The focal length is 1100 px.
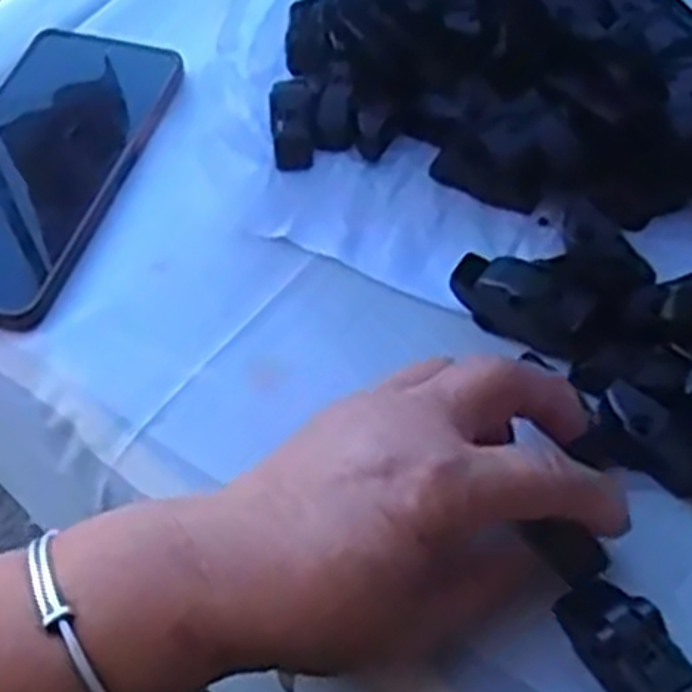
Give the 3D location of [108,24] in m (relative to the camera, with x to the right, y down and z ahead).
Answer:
(-0.118, -0.161, 0.538)

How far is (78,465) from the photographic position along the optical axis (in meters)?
0.402

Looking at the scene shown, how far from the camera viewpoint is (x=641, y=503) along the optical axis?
392 mm

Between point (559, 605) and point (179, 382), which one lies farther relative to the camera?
point (179, 382)

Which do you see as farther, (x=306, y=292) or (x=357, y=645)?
(x=306, y=292)

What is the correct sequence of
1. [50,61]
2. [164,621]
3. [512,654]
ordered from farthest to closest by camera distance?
[50,61]
[512,654]
[164,621]

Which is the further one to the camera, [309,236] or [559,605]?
[309,236]

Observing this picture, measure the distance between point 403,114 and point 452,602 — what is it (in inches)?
8.97

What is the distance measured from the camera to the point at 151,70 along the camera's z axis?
0.505 metres

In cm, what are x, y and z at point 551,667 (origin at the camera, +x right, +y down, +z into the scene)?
(6.4, 10.0, 35.3)

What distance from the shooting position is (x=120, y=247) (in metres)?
0.450

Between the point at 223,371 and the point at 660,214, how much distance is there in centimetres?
19.3

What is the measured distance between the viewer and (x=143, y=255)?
0.449 meters

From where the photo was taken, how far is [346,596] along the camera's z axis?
1.013ft

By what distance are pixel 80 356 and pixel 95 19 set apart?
0.687 feet

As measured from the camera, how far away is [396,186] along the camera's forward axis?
0.475m

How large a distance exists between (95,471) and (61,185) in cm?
13.7

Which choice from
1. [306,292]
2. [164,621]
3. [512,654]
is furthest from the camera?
[306,292]

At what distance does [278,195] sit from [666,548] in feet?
0.691

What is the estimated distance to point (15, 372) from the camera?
41.8 cm

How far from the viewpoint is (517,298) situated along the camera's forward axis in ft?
1.334

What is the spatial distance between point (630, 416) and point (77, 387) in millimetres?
200

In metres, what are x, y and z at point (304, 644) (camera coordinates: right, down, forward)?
(-0.012, 0.085, 0.314)
